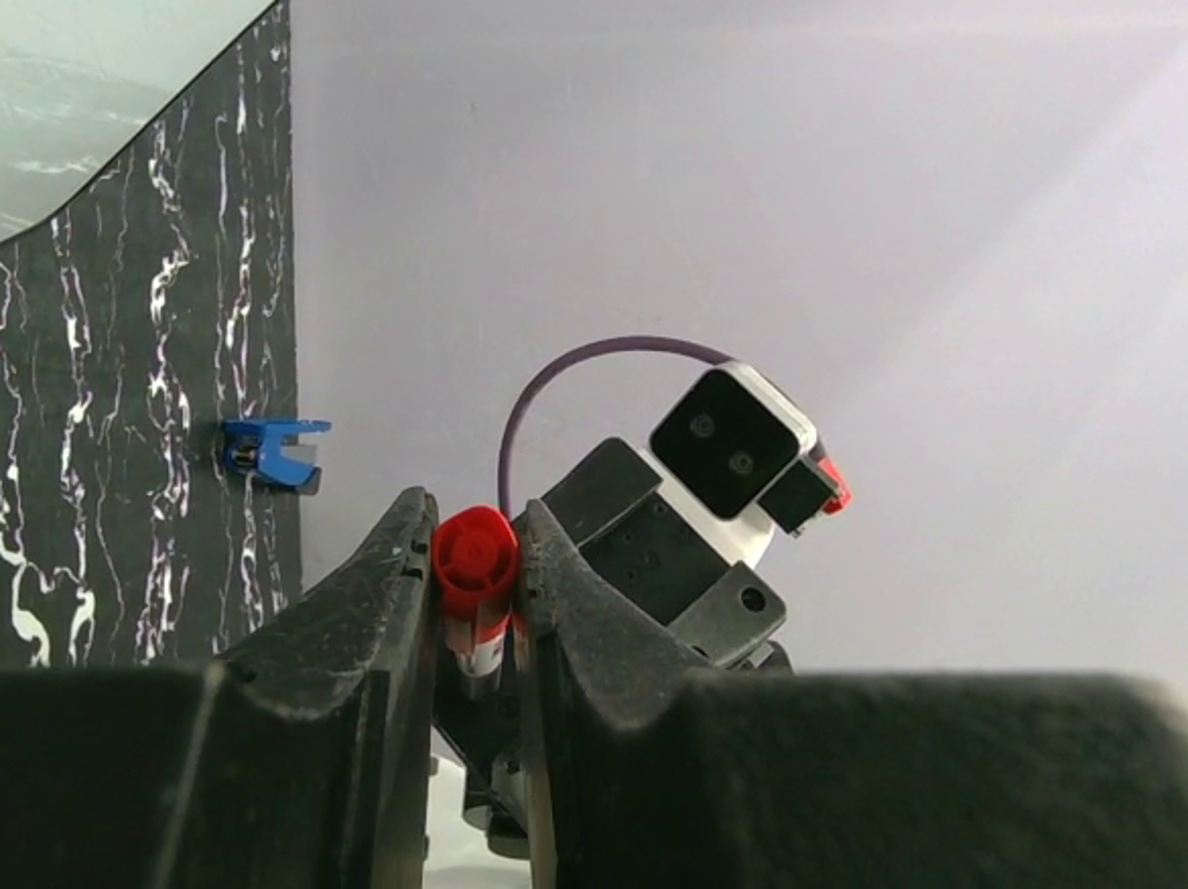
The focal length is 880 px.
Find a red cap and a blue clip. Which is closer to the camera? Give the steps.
Red cap: at (476, 549), depth ≈ 11.7 cm
Blue clip: at (254, 437), depth ≈ 61.6 cm
Depths: 11.7 < 61.6
Closer to the camera: red cap
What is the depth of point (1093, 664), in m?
0.724
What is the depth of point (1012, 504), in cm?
72.4
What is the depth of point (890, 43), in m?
0.722
